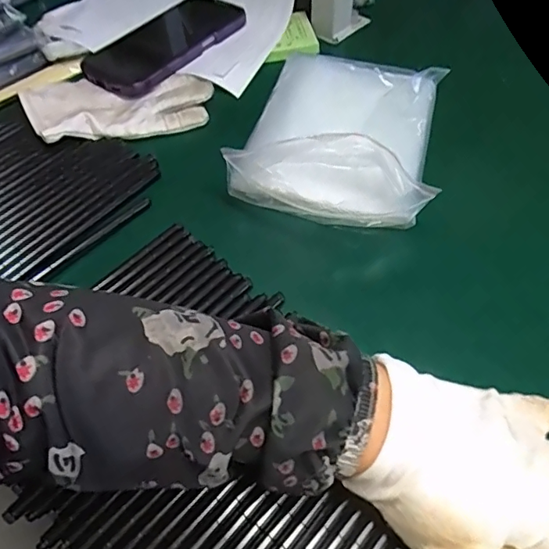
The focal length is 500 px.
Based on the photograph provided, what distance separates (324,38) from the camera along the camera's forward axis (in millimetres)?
520

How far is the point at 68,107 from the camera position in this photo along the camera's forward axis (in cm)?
45.0

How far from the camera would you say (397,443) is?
21.9 cm

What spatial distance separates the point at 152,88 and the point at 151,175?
11.2cm

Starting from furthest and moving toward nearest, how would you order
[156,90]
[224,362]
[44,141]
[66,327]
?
1. [156,90]
2. [44,141]
3. [224,362]
4. [66,327]

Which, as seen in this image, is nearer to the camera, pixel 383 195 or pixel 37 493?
pixel 37 493

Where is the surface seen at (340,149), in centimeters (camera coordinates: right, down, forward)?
(4.7, -8.8, 35.7)

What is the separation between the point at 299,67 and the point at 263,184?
0.490ft

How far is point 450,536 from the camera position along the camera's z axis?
0.702 ft

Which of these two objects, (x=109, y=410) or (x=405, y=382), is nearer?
(x=109, y=410)

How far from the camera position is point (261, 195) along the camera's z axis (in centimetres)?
37.9

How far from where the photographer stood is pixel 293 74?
447 mm

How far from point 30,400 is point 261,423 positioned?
8.6cm

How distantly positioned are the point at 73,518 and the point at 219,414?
0.12 m

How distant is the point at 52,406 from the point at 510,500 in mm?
196

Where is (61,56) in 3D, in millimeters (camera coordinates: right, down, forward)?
(-215, -220, 510)

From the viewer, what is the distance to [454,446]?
9.02 inches

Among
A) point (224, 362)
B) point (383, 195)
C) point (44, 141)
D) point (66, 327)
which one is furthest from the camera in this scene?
point (44, 141)

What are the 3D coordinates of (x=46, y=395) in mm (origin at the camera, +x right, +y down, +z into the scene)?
(-78, 41, 172)

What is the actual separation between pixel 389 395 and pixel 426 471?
0.116 feet

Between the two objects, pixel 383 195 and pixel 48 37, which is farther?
pixel 48 37

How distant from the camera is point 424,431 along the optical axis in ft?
0.74

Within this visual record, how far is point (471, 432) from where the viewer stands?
0.24 m
